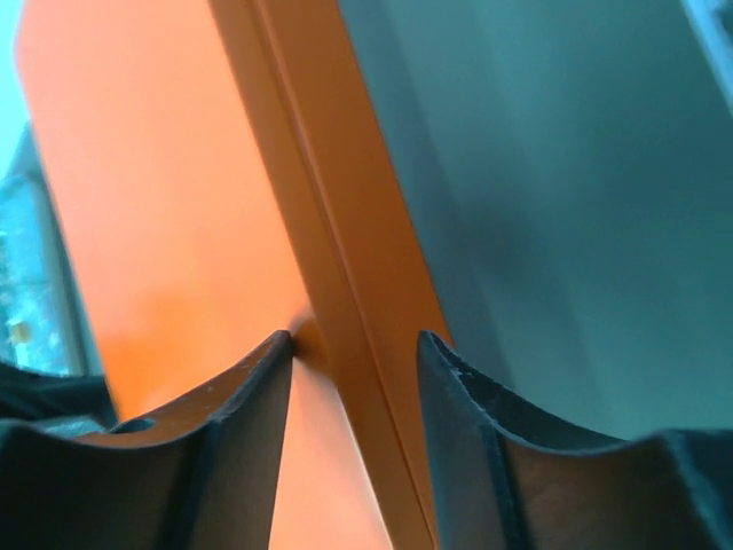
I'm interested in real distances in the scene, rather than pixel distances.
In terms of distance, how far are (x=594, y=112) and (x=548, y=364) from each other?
3.49 inches

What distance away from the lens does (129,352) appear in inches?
9.71

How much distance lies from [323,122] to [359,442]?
0.101 meters

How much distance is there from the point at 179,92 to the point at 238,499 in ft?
0.454

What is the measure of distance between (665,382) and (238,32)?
17.3cm

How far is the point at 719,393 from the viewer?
13.4cm

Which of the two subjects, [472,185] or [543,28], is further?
[472,185]

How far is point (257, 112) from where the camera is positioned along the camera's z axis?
0.445 feet

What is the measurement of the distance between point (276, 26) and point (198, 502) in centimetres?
13.4

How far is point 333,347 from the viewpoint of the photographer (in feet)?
0.445

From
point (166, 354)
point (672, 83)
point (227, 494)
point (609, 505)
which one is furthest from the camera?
point (166, 354)

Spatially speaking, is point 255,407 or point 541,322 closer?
point 255,407

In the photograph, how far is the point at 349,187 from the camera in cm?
14.6

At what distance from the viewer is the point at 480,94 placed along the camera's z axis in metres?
0.166

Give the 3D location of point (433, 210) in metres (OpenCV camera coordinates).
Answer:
(0.028, -0.028, 0.186)

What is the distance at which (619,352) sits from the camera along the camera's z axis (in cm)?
15.0

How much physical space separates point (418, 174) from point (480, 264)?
4.6 cm

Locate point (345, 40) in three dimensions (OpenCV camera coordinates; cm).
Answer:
(-0.7, -8.2, 15.4)

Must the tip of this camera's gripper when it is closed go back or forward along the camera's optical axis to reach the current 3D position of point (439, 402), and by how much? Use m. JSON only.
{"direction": "back", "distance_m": 0.041}

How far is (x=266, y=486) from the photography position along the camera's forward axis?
0.343ft

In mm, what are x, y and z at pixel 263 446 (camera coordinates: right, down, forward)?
(-23, 38, 102)

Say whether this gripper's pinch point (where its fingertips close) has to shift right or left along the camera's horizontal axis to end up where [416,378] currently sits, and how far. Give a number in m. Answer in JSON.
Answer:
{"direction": "right", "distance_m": 0.020}

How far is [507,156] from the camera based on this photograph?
0.163 m

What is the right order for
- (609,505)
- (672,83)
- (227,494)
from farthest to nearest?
1. (672,83)
2. (227,494)
3. (609,505)

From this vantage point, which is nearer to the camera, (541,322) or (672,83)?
(672,83)

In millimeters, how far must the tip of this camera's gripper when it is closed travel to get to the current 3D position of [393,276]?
25

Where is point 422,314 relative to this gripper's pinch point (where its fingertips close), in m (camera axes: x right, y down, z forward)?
(0.023, -0.008, 0.006)
